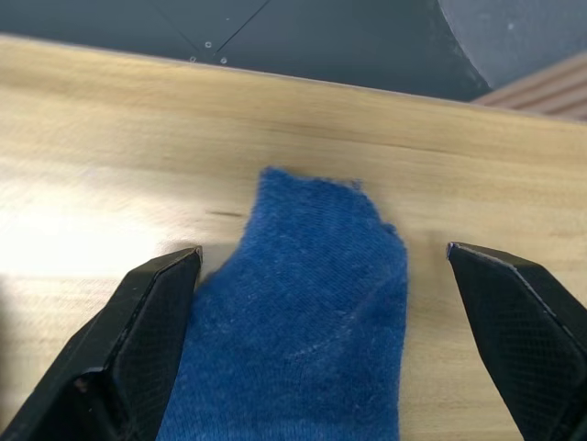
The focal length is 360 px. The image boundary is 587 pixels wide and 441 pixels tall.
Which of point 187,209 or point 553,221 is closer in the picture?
point 187,209

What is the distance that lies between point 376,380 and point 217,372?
0.143 ft

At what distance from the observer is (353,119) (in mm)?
111

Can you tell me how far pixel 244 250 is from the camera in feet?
0.321

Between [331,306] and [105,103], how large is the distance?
8.5 centimetres

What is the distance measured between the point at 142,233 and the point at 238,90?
0.165 ft

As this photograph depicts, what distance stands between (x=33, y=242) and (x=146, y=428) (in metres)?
0.062

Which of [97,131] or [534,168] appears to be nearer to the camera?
[97,131]

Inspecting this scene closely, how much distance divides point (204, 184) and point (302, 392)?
0.210ft

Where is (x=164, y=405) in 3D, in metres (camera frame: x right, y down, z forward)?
(-0.027, 0.039, 0.075)

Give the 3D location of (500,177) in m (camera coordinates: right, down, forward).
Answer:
(0.071, -0.014, 0.123)

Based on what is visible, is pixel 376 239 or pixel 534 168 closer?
pixel 376 239

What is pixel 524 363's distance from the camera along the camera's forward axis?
7.1cm

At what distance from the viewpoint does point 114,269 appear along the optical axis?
4.02 inches

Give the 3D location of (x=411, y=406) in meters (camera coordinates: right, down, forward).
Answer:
(0.038, 0.060, 0.114)

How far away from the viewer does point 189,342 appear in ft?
0.302

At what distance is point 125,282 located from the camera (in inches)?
2.86

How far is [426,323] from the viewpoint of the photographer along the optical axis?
4.51 inches

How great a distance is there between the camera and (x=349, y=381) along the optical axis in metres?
0.099

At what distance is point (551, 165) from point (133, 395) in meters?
0.147

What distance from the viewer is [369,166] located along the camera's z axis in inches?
4.42
